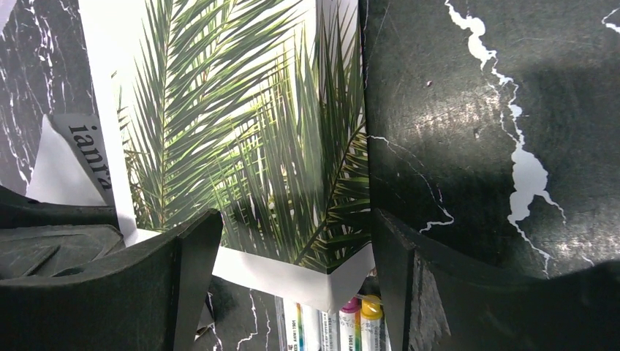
* **the point at (242, 242) or the point at (103, 28) farther away:** the point at (103, 28)
* **Distance (the point at (103, 28), the point at (242, 242)):** 5.9 inches
* **depth reading for the point at (77, 100):** 12.4 inches
* **the point at (307, 54) depth:** 4.6 inches
* **distance camera to the point at (1, 127):** 18.7 inches
* **the point at (455, 228) depth (from camera):** 5.3 inches
* **camera depth of the point at (27, 199):** 9.1 inches
